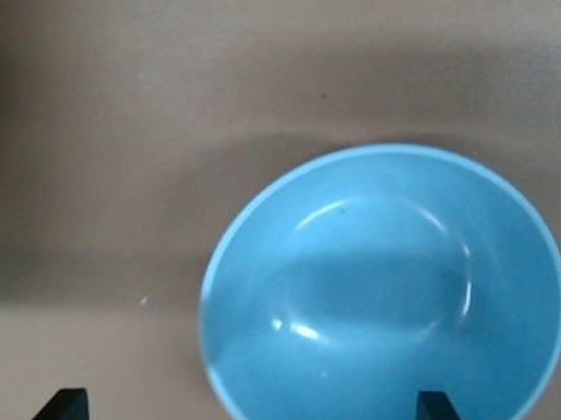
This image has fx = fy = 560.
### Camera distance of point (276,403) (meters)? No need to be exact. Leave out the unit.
0.23

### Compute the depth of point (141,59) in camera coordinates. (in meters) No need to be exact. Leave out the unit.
0.23

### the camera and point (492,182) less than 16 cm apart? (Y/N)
N.

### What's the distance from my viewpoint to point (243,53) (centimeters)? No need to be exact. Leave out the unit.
23

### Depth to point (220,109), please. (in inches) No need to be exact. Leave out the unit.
9

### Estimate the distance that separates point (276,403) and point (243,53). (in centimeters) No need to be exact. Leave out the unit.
14

